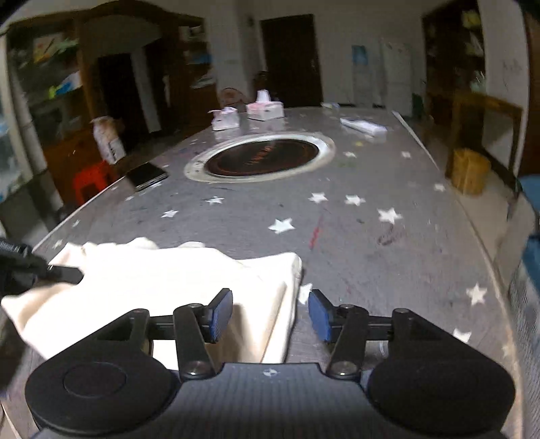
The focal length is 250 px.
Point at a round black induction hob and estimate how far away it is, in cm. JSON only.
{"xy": [259, 157], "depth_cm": 49.5}
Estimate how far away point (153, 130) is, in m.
4.477
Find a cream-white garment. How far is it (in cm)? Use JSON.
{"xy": [124, 278], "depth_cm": 20.3}
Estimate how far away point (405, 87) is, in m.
3.303
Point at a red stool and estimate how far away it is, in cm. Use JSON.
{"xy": [100, 176], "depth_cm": 161.2}
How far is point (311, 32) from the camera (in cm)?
352.5
